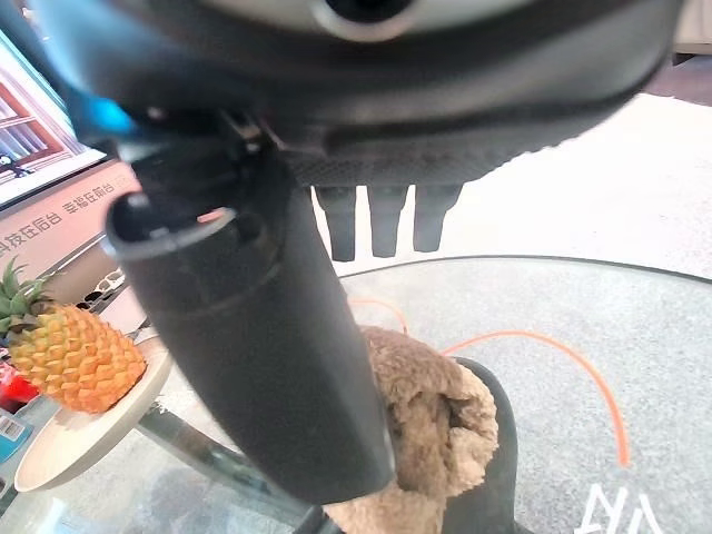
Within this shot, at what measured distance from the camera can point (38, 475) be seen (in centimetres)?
29.7

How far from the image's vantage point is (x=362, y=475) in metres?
0.082

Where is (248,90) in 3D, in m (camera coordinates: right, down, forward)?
(-0.015, -0.027, 0.048)

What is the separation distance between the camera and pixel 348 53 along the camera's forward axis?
4.5 centimetres

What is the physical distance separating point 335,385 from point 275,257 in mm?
32

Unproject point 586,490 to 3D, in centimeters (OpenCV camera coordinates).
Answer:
(10.7, 9.9, 15.5)

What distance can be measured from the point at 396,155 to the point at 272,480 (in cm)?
7.7

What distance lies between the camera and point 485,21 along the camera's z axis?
1.69 inches

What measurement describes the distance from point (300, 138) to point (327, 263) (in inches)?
1.08

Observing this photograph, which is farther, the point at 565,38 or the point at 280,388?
the point at 280,388

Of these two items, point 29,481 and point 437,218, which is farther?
point 29,481

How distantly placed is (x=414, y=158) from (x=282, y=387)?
52 millimetres

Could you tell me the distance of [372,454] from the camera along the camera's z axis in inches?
3.25

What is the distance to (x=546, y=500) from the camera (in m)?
0.157

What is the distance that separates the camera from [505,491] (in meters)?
0.118

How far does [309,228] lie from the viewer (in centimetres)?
6.7

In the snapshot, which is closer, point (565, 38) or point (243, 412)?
point (565, 38)
